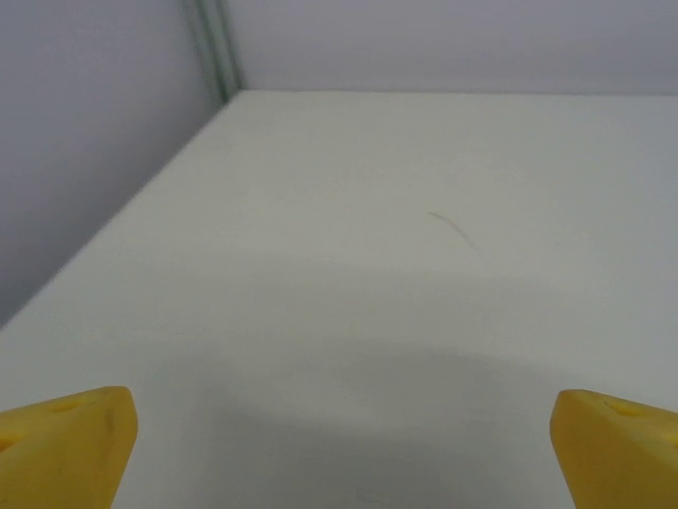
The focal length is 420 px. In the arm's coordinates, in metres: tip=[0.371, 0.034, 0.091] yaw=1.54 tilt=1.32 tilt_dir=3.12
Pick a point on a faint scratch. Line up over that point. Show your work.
Faint scratch: at (456, 228)
Going straight down, the gripper lands: below the picture
Offset right in the picture ≈ 0.065 m
Offset up in the picture ≈ 0.158 m
Picture right, in the arm's axes = (cos(yaw), sin(yaw)) = (cos(1.54), sin(1.54)) = (0.031, 1.000)
Picture up, in the arm's axes = (-sin(yaw), cos(yaw)) = (-1.000, 0.031)
Move = offset right × picture right + offset up × picture up = 0.065 × (0.031, 1.000) + 0.158 × (-1.000, 0.031) = (-0.156, 0.070) m
Goal = tip + move = (0.371, 0.034) + (-0.156, 0.070) = (0.215, 0.104) m
Length of the move = √((-0.156)² + 0.070²) = 0.171 m
Lined up already (within 0.02 m)? 0.171 ≥ 0.02, so no
